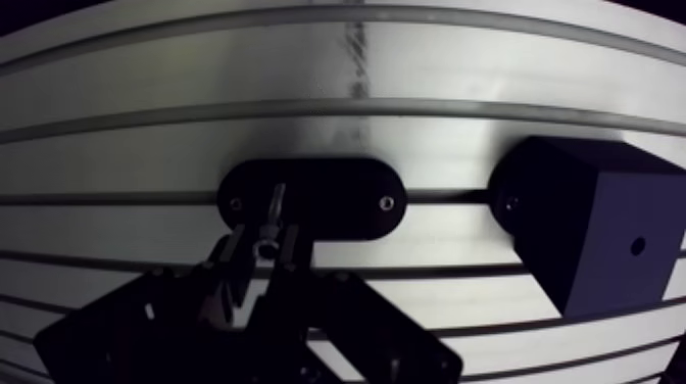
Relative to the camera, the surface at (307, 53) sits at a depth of 191 mm.
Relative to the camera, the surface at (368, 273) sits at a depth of 242 mm.
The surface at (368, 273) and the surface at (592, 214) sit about 140 mm from each other.
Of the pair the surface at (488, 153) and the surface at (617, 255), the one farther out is the surface at (488, 153).
